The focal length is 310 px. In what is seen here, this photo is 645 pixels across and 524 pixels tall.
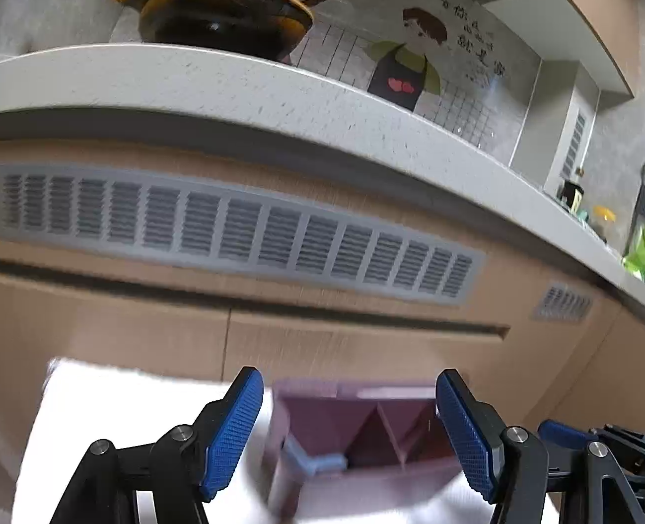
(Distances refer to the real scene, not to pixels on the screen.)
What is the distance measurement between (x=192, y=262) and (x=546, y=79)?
131.4cm

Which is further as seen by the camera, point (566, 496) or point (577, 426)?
point (577, 426)

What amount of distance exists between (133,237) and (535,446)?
310mm

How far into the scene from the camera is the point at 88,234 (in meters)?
0.230

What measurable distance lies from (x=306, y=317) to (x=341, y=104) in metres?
0.226

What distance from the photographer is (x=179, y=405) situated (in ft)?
0.930

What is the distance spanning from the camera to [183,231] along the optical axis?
25.9 centimetres

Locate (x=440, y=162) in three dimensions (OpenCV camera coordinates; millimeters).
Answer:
(110, -97, 266)

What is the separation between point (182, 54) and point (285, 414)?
0.280 meters

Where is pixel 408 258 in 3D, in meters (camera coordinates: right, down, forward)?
(0.095, -0.005, 0.332)

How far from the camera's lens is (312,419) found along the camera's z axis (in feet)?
0.773

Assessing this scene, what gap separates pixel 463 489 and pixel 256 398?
1.051 ft

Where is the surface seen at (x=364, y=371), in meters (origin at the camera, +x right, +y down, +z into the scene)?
(0.056, 0.147, 0.391)

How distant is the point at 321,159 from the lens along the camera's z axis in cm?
26.5

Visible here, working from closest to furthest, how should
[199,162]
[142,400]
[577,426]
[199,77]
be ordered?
[199,77]
[199,162]
[142,400]
[577,426]

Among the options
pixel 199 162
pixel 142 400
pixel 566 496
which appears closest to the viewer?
pixel 566 496

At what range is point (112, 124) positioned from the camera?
0.656 ft

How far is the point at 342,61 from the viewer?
0.716 m

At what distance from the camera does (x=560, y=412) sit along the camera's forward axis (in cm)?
59.3

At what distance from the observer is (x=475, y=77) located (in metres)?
0.802

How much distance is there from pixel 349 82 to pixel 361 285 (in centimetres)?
67.3

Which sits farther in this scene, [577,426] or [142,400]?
[577,426]

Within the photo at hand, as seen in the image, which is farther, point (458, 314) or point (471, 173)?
point (458, 314)
